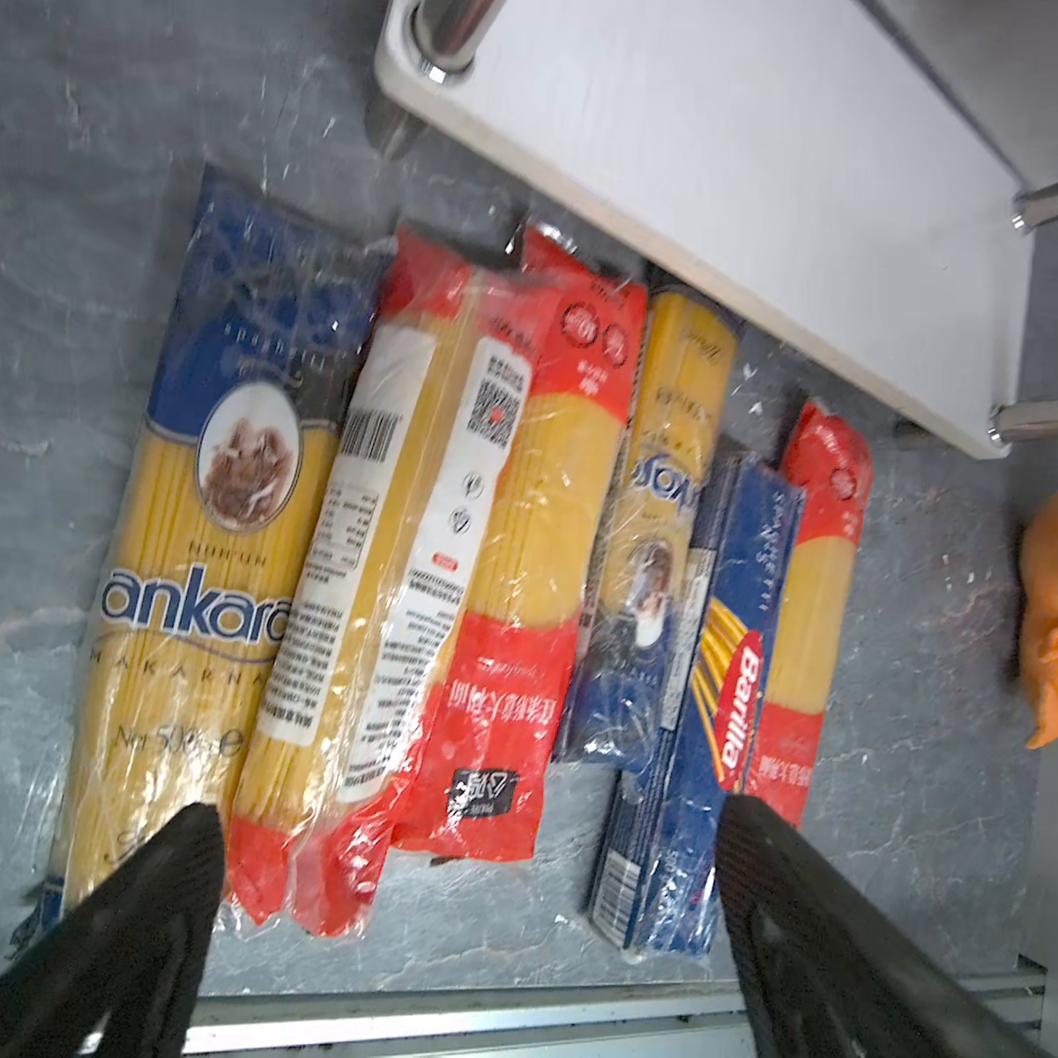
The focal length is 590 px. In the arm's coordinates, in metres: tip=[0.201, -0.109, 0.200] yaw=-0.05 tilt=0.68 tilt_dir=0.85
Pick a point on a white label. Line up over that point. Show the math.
White label: pixel (420, 622)
Spot straight below the gripper: (293, 665)
Offset right in the image ≈ 0.052 m
Offset up in the image ≈ 0.012 m
Image right, in the arm's axes = (cos(yaw), sin(yaw)) = (cos(-0.05), sin(-0.05)) = (0.999, -0.050)
Image up, in the arm's axes = (-sin(yaw), cos(yaw)) = (0.050, 0.999)
Move = offset right × image right + offset up × image up = 0.052 × (0.999, -0.050) + 0.012 × (0.050, 0.999) = (0.053, 0.009) m
New position = tip + move = (0.201, -0.109) + (0.053, 0.009) = (0.254, -0.100) m
Length of the move = √(0.053² + 0.009²) = 0.054 m
Lined up to begin with (within 0.02 m)? 0.054 ≥ 0.02, so no
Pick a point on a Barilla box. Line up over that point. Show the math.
Barilla box: pixel (655, 909)
Spot straight below the gripper: (293, 665)
Offset right in the image ≈ 0.190 m
Offset up in the image ≈ -0.139 m
Image right, in the arm's axes = (cos(yaw), sin(yaw)) = (cos(-0.05), sin(-0.05)) = (0.999, -0.050)
Image up, in the arm's axes = (-sin(yaw), cos(yaw)) = (0.050, 0.999)
Move = offset right × image right + offset up × image up = 0.190 × (0.999, -0.050) + (-0.139) × (0.050, 0.999) = (0.183, -0.148) m
New position = tip + move = (0.201, -0.109) + (0.183, -0.148) = (0.384, -0.257) m
Length of the move = √(0.183² + (-0.148)²) = 0.235 m
Lined up to begin with (within 0.02 m)? 0.235 ≥ 0.02, so no
